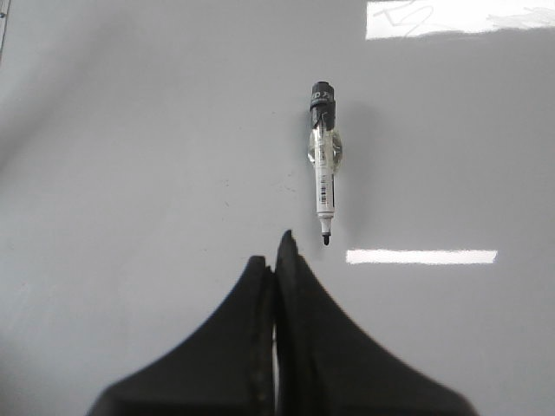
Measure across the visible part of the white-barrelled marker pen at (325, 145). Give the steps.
Physical size ≈ 13.1 cm
Opposite edges: (325, 81), (325, 244)
Size in pixels = 244 - 81 = 163 px
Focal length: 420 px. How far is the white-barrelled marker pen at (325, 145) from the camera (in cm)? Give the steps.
Depth = focal length * physical size / size in pixels = 420 * 13.1 / 163 = 33.8 cm
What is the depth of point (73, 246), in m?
0.375
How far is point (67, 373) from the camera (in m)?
0.353
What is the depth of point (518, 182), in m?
0.357
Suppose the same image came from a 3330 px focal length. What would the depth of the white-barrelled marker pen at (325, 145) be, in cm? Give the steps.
Depth = focal length * physical size / size in pixels = 3330 * 13.1 / 163 = 267.6 cm
